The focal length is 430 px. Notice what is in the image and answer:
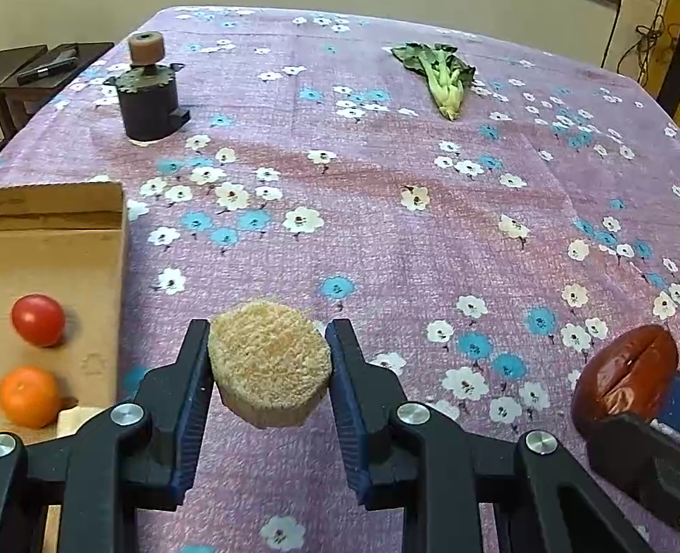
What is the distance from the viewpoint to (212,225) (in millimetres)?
296

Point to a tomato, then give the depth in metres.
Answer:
(36, 318), 0.193 metres

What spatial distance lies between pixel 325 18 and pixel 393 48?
0.142 metres

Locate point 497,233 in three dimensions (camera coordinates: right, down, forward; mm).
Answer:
(121, -29, 315)

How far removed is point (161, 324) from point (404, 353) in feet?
0.470

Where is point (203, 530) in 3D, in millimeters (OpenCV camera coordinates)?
(-57, 122, 171)

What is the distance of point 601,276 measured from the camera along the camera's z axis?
28.9 centimetres

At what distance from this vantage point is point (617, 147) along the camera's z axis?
0.453 metres

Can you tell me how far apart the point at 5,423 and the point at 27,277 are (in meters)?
0.106

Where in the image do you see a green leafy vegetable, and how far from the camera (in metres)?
(442, 76), 0.452 metres

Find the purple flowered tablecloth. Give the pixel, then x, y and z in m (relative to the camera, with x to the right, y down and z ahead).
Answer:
[395,195], at (0.044, -0.062, 0.335)

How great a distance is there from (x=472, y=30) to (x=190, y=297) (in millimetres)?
1321

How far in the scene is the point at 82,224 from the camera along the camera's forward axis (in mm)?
265

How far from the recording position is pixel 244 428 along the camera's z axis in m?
0.208

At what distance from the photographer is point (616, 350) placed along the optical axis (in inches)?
4.30

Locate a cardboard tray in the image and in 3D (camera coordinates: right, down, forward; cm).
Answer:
(10,210), at (-23.1, -4.1, 23.8)

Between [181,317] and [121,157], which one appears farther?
[121,157]

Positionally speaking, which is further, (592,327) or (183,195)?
(183,195)

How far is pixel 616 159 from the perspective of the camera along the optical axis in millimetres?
434

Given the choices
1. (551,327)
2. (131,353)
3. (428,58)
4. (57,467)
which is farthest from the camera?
(428,58)

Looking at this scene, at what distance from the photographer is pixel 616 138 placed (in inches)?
18.62

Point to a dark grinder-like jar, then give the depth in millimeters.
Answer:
(149, 96), 325 millimeters
